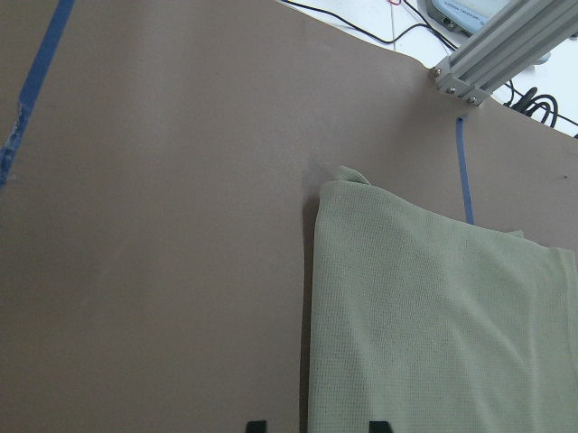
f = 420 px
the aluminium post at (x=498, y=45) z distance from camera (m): 0.418
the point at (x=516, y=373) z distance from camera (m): 0.378
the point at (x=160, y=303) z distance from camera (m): 0.269
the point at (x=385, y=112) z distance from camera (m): 0.433
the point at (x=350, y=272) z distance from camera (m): 0.341
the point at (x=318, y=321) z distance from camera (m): 0.312
